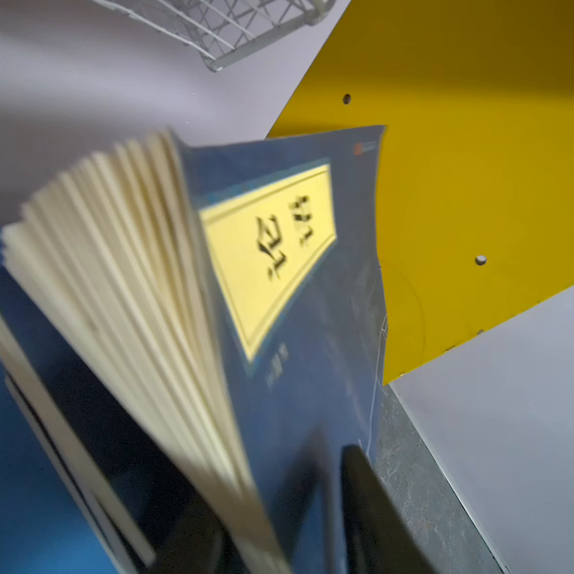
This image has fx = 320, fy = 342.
* **remaining TCP advance to the pale-yellow label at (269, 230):** 0.026 meters
* **the pale-yellow label lateral offset from jaws:** left 0.003 meters
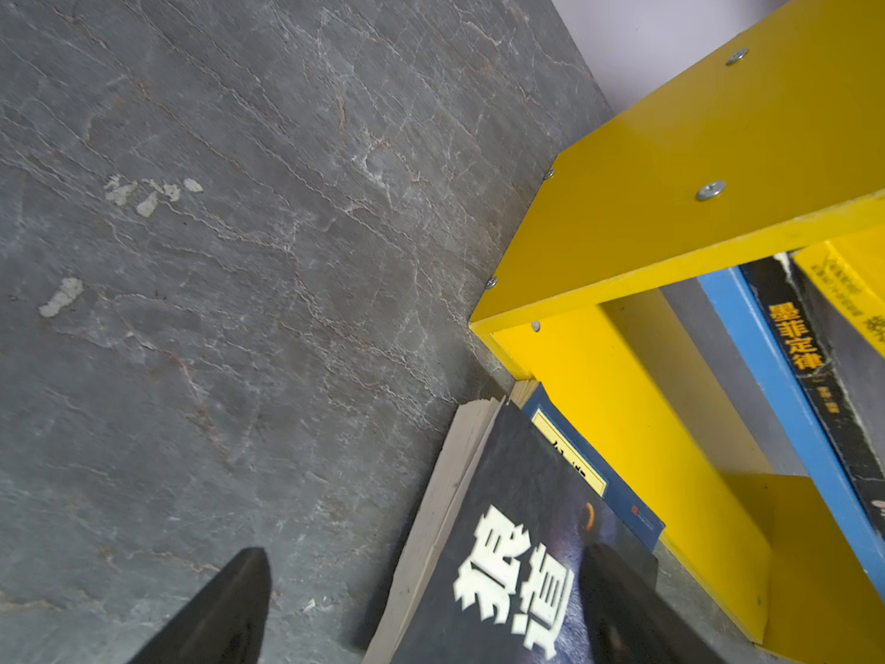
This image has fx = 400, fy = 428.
* **remaining TCP advance to the yellow book:** 0.072 meters
* **the yellow book lateral offset from jaws:** right 0.164 meters
